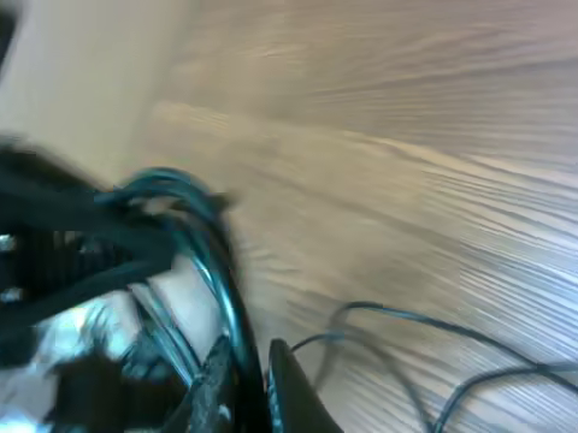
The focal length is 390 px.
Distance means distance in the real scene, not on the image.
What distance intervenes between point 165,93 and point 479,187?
75.3cm

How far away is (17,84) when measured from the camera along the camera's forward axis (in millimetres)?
745

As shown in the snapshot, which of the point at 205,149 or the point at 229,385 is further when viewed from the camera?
the point at 205,149

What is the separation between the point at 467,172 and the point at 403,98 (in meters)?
0.115

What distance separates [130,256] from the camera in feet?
0.508

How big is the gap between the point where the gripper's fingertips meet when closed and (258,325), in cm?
37.2

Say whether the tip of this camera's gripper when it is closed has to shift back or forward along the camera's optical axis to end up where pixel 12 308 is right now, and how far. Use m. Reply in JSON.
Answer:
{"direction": "forward", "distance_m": 0.046}

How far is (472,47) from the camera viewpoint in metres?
0.375

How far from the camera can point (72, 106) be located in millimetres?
818

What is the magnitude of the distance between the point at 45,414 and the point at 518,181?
46.7cm

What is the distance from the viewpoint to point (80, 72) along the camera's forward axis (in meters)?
0.810

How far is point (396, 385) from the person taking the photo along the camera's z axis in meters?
0.327

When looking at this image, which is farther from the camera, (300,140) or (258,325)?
(300,140)

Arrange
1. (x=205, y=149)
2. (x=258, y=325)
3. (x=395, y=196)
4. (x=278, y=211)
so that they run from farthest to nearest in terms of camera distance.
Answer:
(x=205, y=149)
(x=278, y=211)
(x=258, y=325)
(x=395, y=196)

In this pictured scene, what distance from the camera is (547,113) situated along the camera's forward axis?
12.34 inches

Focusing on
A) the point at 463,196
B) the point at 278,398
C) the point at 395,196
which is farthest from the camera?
the point at 395,196

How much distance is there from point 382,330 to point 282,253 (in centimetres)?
15.6

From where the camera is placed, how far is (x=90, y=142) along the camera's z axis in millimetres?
863

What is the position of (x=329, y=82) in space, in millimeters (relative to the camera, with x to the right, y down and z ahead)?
(50, -170, 498)

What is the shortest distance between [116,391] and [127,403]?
0.073ft

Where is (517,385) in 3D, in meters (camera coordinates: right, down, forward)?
(0.154, 0.114, 0.273)

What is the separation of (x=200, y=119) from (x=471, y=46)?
18.85 inches

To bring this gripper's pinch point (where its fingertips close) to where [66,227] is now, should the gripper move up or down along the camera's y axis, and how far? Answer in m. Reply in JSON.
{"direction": "up", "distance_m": 0.030}

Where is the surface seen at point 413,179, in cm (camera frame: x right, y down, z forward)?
(11.6, -3.4, 37.4)

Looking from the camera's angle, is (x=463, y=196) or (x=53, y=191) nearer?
(x=53, y=191)

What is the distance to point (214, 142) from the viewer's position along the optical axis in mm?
652

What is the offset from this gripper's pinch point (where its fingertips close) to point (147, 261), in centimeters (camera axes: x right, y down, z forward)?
(-5.2, -1.6, 6.2)
